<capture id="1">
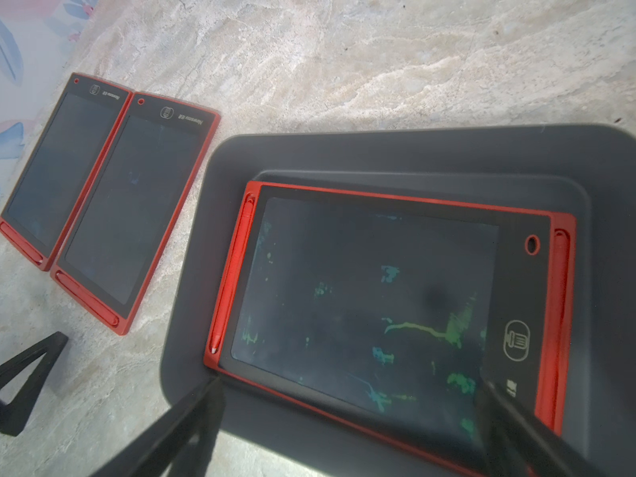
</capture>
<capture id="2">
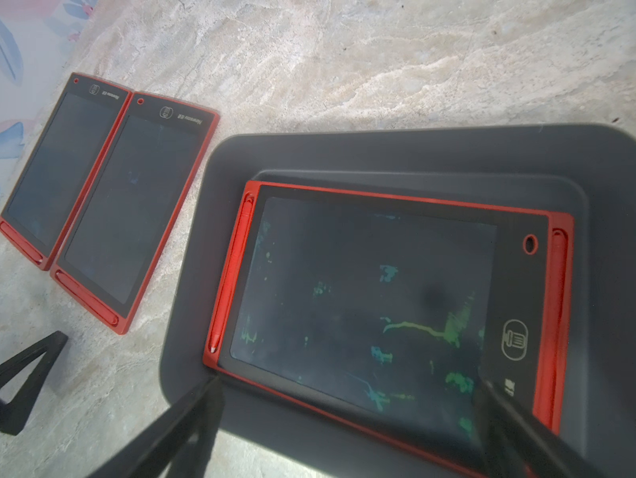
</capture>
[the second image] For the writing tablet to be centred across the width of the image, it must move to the right.
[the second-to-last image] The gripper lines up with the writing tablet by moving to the left.
